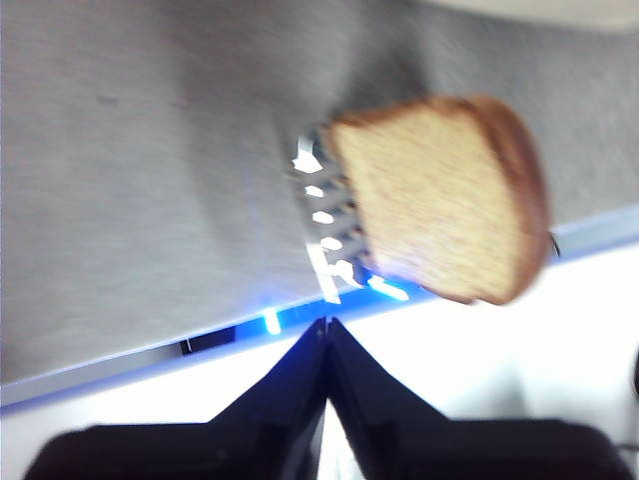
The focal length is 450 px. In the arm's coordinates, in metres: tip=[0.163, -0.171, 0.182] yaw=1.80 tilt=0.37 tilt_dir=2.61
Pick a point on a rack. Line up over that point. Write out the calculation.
Rack: pixel (323, 215)
Spot straight below the gripper: (258, 257)
Error right in the picture ≈ 0.046 m
Error up in the picture ≈ 0.027 m
Picture right, in the arm's axes = (cos(yaw), sin(yaw)) = (cos(1.80), sin(1.80)) = (-0.227, 0.974)
Picture up, in the arm's axes = (-sin(yaw), cos(yaw)) = (-0.974, -0.227)
Move = error right * picture right + error up * picture up = 0.046 * (-0.227, 0.974) + 0.027 * (-0.974, -0.227) = (-0.037, 0.039) m
Goal = tip + move = (0.163, -0.171) + (-0.037, 0.039) = (0.126, -0.132) m
Length of the move = sqrt((-0.037)^2 + 0.039^2) = 0.054 m
Lined up before the move (within 0.02 m)? 0.054 >= 0.02, so no
